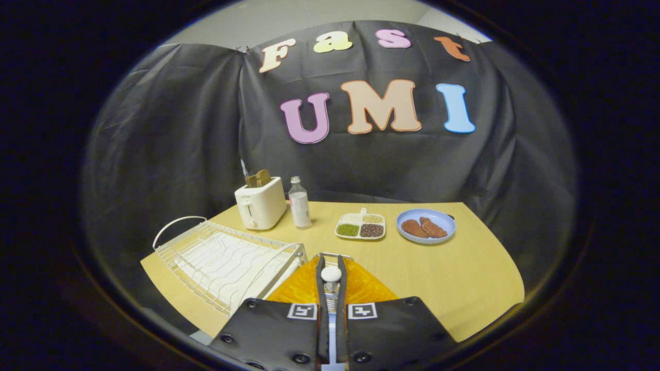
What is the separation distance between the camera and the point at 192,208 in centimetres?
67.4

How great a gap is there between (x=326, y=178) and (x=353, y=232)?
484mm

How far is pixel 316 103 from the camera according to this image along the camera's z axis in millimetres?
792

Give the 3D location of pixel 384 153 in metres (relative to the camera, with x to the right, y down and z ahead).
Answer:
(0.250, -0.213, 0.761)

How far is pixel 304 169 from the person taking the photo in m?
0.947

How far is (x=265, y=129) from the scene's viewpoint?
0.945 meters

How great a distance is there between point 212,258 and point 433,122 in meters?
1.070

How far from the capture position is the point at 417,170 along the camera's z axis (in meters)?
0.722

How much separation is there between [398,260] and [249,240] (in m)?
0.447

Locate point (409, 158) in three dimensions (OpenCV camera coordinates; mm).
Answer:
(360, -182, 722)

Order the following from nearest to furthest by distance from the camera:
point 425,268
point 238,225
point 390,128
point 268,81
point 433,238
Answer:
point 425,268 → point 433,238 → point 238,225 → point 390,128 → point 268,81

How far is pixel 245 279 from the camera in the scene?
32.0cm

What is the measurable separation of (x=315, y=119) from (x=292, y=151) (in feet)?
0.827

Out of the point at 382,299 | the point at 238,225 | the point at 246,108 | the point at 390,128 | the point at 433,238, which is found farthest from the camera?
the point at 246,108

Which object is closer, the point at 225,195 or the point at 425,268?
the point at 425,268

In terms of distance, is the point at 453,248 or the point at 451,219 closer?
the point at 453,248

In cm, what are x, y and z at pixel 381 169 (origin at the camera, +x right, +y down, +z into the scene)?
(24.0, -12.8, 79.1)

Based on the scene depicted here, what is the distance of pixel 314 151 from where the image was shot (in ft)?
2.922

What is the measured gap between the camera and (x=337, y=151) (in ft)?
2.768

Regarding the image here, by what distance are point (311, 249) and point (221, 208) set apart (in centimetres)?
75.7

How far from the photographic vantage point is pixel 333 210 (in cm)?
68.3

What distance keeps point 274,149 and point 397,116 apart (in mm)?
738

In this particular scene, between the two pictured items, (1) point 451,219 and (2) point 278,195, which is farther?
(2) point 278,195
